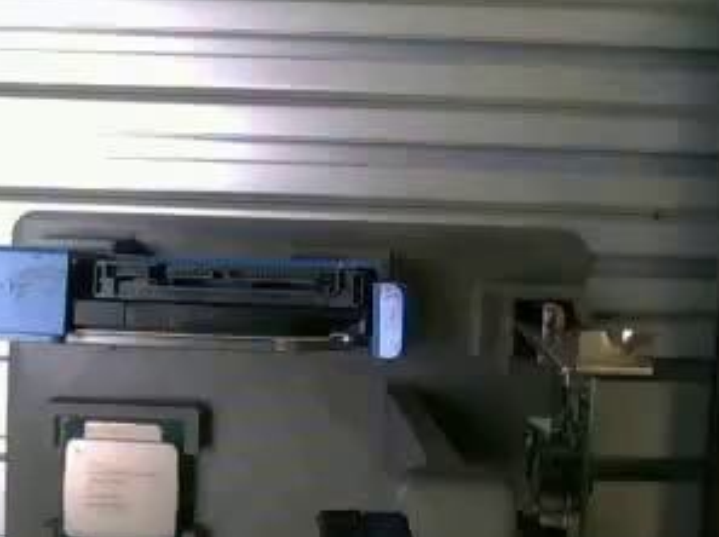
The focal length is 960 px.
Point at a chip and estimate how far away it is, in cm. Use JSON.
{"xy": [124, 484], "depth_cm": 35.2}
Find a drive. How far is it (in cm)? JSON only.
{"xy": [158, 298], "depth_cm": 21.3}
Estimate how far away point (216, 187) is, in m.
0.37
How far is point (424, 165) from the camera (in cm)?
36.7
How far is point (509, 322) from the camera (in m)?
0.32
